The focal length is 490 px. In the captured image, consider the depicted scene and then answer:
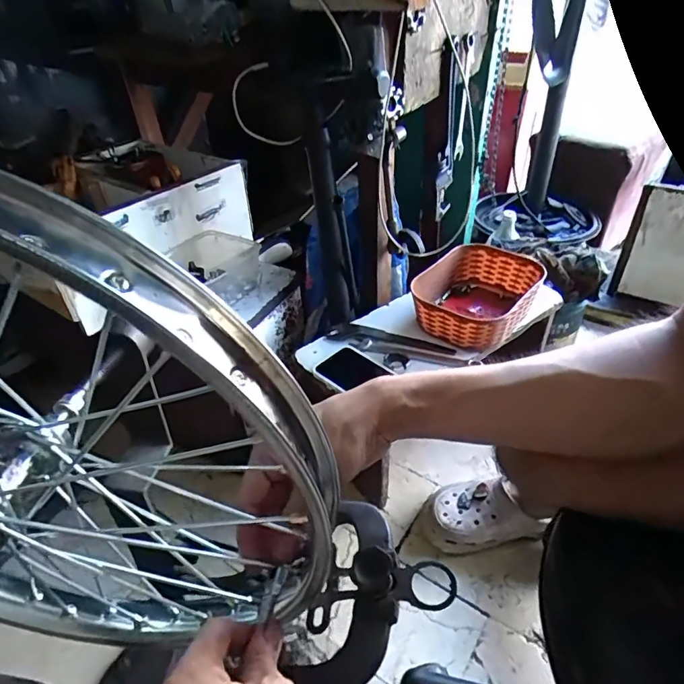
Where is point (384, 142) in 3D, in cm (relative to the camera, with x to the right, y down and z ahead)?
(5.6, -26.6, 64.8)

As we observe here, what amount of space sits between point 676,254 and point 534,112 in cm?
73.1

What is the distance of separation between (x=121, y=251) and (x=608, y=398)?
29.9cm

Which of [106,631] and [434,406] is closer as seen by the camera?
[434,406]

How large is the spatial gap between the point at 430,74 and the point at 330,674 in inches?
27.58

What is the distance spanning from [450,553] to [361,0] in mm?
738

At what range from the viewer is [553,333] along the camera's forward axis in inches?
35.70

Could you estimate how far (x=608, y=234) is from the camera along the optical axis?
1.407m

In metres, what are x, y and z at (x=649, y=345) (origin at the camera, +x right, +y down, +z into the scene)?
(0.201, 0.002, 0.319)

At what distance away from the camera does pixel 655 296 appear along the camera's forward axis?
1099 mm

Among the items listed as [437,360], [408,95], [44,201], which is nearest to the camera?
[44,201]

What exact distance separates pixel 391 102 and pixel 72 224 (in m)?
0.522

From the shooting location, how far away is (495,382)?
0.337 m

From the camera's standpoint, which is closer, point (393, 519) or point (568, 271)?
point (393, 519)

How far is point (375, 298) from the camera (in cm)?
83.8

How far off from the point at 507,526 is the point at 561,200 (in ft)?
3.172

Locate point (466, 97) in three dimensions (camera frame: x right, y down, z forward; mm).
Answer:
(201, -394, 783)

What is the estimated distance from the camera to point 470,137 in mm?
835

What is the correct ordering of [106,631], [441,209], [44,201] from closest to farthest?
[44,201], [106,631], [441,209]

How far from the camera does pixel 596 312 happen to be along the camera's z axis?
1.119 metres

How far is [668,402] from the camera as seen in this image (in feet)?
1.007

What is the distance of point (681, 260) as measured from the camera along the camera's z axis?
1.039 metres

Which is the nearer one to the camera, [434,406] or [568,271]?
[434,406]
